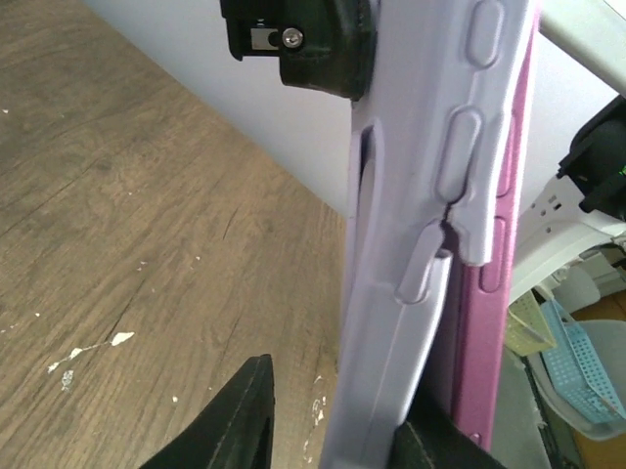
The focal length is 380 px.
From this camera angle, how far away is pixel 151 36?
0.612 m

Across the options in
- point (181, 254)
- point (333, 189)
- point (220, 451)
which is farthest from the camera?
point (333, 189)

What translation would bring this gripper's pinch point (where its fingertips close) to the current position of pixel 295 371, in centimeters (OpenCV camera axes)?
(-2.5, 11.8, 34.1)

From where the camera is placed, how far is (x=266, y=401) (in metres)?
0.085

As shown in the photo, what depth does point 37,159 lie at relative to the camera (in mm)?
364

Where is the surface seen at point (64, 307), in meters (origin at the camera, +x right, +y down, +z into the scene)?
(-0.205, 0.056, 0.308)

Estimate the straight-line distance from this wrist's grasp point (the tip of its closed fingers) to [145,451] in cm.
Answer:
26.9

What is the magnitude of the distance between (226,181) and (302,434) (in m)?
0.338

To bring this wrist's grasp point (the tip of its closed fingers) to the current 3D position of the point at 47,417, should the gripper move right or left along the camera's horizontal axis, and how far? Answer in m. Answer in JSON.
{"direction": "left", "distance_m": 0.187}

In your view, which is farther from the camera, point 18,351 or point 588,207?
point 588,207

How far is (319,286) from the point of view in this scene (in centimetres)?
55.4

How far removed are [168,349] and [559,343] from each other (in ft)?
3.544

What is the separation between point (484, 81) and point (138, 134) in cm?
50.3

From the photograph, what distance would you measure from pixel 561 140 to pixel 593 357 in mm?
748

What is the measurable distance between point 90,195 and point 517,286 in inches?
17.62

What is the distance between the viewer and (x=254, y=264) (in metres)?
0.487

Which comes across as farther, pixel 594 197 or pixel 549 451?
pixel 549 451

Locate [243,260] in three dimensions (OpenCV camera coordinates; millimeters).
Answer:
(-92, 28, 477)

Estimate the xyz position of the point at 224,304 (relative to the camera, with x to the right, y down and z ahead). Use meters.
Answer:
(-0.101, 0.073, 0.420)

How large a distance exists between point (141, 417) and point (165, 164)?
29.8cm

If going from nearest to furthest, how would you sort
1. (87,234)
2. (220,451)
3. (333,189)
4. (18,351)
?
(220,451) < (18,351) < (87,234) < (333,189)

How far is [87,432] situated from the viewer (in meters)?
0.273

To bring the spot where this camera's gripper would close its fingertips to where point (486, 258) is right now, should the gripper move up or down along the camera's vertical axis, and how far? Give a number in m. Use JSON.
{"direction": "up", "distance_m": 0.032}

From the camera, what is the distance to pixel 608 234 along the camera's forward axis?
0.334 metres

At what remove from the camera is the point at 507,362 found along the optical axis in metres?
0.860

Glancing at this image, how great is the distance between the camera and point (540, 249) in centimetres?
36.5

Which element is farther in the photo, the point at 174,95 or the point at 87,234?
the point at 174,95
